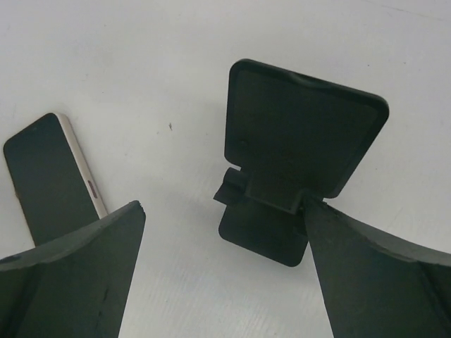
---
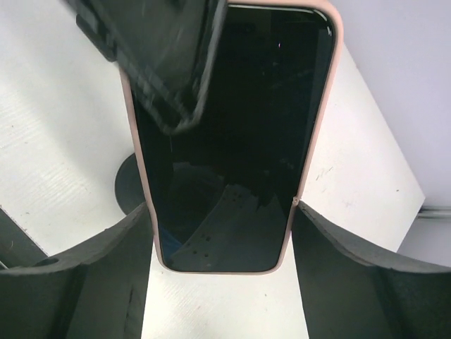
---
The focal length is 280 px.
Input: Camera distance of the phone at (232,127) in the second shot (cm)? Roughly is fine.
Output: 11 cm
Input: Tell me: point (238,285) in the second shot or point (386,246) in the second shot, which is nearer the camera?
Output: point (238,285) in the second shot
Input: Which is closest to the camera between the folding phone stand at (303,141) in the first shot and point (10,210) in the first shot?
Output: the folding phone stand at (303,141) in the first shot
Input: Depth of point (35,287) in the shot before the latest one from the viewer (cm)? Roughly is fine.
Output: 7 cm
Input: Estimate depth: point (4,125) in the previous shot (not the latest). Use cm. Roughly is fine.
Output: 30 cm
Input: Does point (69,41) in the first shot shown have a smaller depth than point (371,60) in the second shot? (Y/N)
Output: Y
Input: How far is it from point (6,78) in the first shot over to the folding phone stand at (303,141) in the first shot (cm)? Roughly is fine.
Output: 35 cm
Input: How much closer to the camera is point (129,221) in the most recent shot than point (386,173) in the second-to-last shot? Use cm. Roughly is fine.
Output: 10 cm
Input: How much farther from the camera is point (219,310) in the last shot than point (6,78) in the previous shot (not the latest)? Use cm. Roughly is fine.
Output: 11 cm
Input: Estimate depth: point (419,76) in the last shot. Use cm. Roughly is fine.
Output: 57 cm
